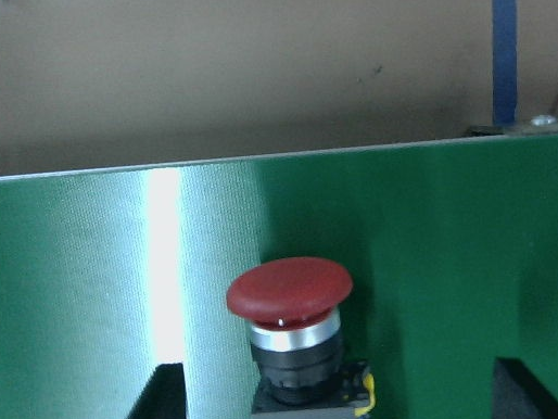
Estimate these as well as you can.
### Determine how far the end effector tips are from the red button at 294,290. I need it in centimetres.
around 3.1 centimetres

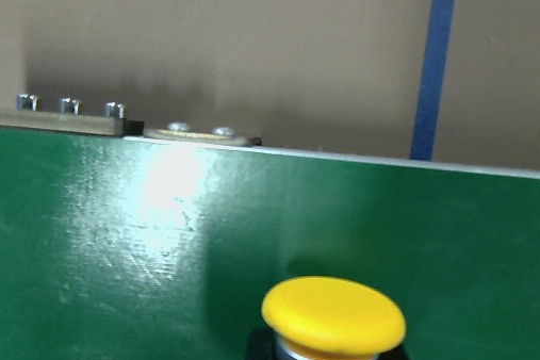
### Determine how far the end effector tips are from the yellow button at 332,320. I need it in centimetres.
around 3.2 centimetres

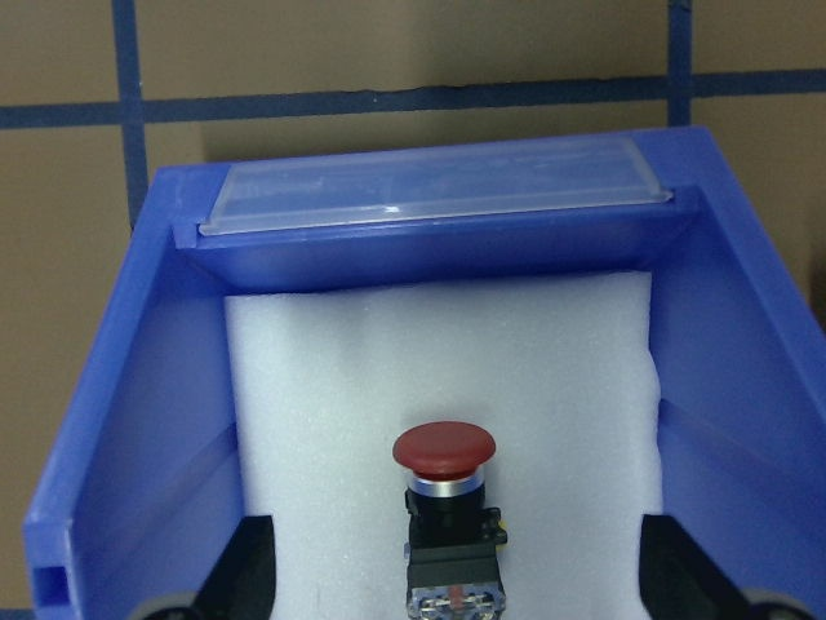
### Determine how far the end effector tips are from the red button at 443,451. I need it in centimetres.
around 5.2 centimetres

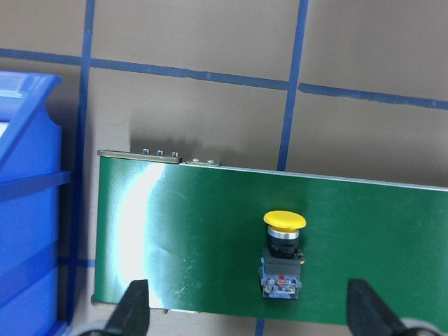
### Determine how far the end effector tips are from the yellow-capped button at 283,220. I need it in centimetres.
around 15.8 centimetres

